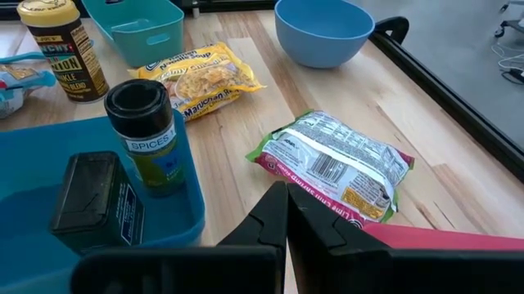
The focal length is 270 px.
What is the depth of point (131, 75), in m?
0.35
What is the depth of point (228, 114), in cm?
34.1
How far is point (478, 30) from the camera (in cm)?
272.6
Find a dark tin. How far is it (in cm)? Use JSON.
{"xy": [93, 200], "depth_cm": 16.2}
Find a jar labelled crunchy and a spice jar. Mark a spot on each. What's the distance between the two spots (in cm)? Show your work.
Jar labelled crunchy: at (60, 45), depth ≈ 27.4 cm
Spice jar: at (151, 130), depth ≈ 19.3 cm
Difference in the image plane ≈ 15.9 cm
Depth difference = 27.4 - 19.3 = 8.1 cm
Distance = sqrt(difference in the image plane^2 + depth difference^2) = sqrt(15.9^2 + 8.1^2) = 17.8 cm
